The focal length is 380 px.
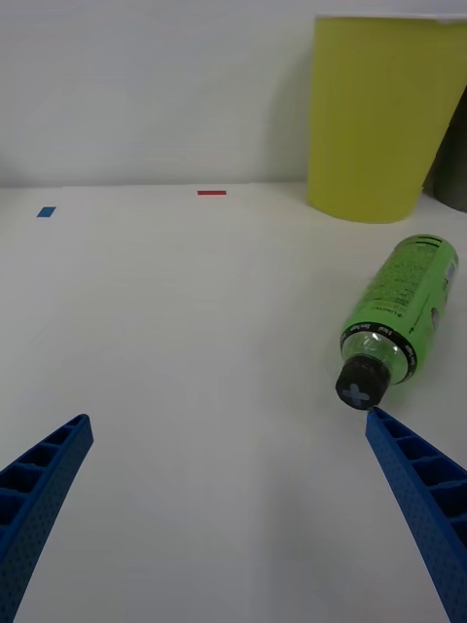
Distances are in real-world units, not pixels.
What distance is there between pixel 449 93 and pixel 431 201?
20.3 cm

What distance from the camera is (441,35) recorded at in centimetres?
38.1

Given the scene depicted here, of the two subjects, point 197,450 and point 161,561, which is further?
point 197,450

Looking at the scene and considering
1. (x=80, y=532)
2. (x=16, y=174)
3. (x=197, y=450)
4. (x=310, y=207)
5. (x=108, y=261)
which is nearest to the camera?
(x=80, y=532)

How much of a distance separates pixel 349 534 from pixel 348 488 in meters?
0.027

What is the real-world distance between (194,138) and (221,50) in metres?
0.126

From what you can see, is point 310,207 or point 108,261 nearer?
point 108,261

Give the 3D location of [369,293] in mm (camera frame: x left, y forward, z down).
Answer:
(-110, 304, -16)

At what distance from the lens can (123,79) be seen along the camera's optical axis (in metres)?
0.551

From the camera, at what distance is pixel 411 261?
0.327 meters

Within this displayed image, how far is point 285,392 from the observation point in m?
0.288

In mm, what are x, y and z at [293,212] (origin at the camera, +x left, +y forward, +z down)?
(-90, 556, -147)

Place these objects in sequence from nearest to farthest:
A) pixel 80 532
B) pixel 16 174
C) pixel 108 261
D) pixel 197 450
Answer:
1. pixel 80 532
2. pixel 197 450
3. pixel 108 261
4. pixel 16 174

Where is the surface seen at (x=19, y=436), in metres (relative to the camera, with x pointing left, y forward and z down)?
(0.144, 0.258, 0.084)

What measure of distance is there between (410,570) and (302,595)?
5.8 centimetres

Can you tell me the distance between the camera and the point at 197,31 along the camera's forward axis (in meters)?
0.525

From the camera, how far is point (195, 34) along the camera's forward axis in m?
0.526

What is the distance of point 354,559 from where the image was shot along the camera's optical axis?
0.659 feet

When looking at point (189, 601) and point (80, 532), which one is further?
point (80, 532)

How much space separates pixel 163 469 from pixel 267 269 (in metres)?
0.254

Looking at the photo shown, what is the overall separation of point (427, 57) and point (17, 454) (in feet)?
1.700

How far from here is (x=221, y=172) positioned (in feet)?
2.116

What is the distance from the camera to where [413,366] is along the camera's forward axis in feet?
0.873
